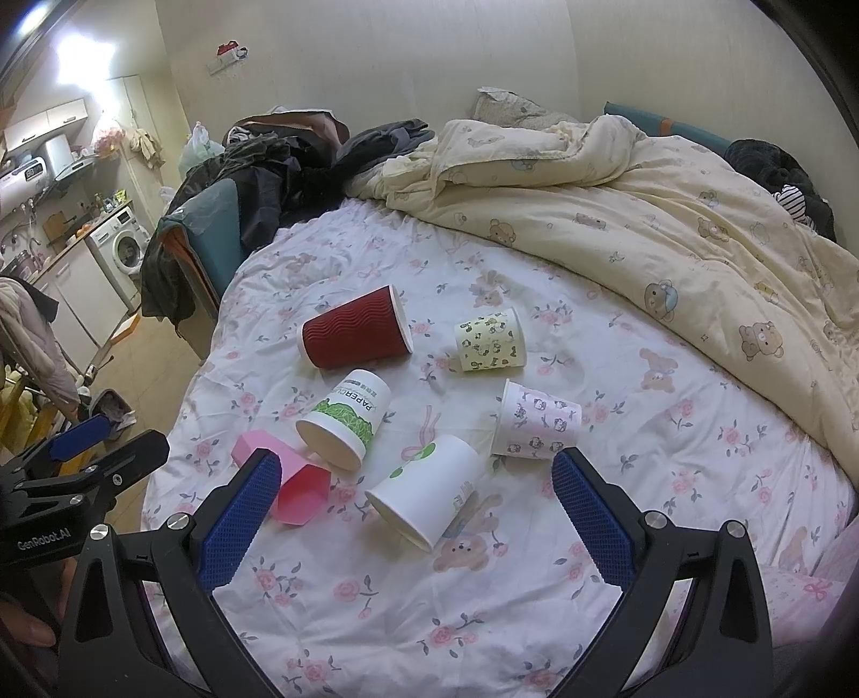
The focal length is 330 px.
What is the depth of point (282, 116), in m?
0.996
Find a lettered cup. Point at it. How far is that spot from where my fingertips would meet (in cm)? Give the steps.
Where the fingertips would meet: at (418, 448), depth ~ 12.9 cm
Lettered cup: at (344, 422), depth ~ 27.4 cm
Forward = object depth - fingertip depth = 27.4 - 12.9 = 14.5 cm
Right of the fingertips ~ -6.2 cm
Down from the fingertips ~ 1.9 cm
Total distance = sqrt(forward**2 + right**2 + down**2) = sqrt(14.5**2 + (-6.2)**2 + 1.9**2) = 15.9 cm
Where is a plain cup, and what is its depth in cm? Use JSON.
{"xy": [424, 492], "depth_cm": 22.0}
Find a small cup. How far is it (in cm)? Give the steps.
Position in the image: (490, 339)
Opposite edges: (456, 347), (523, 336)
Apparent size = sqrt((523 - 456)**2 + (347 - 336)**2) = 68 px
True size ~ 7.0 cm
Depth = focal length * true size / apparent size = 330 * 7.0 / 68 = 34.0 cm
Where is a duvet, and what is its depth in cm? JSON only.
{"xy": [671, 225], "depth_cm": 40.2}
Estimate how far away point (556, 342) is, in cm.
36.5
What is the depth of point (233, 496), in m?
0.080
